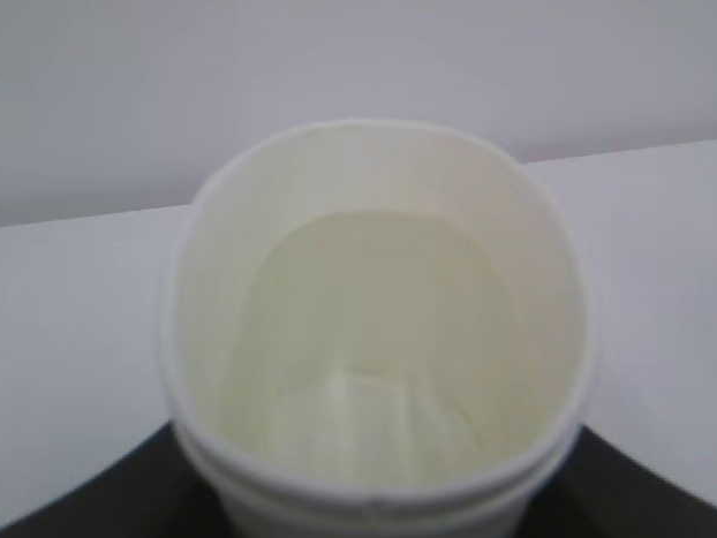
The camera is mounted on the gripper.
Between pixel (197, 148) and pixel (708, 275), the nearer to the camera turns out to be pixel (708, 275).
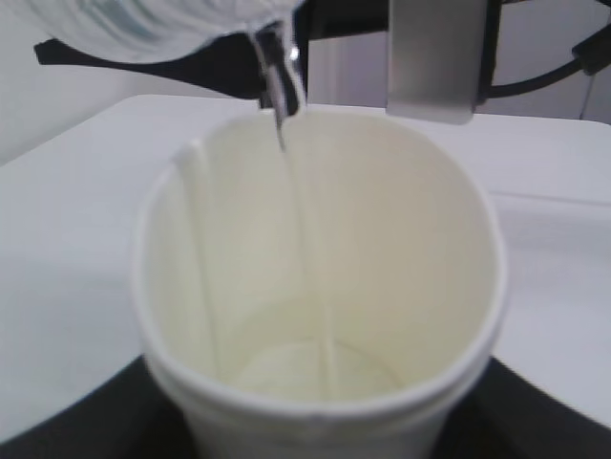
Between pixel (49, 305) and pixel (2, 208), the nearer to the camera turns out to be pixel (49, 305).
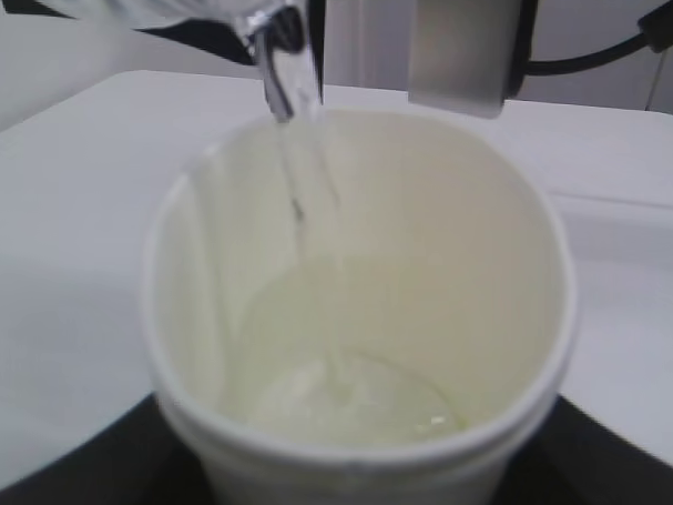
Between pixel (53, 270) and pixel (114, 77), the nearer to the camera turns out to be pixel (53, 270).
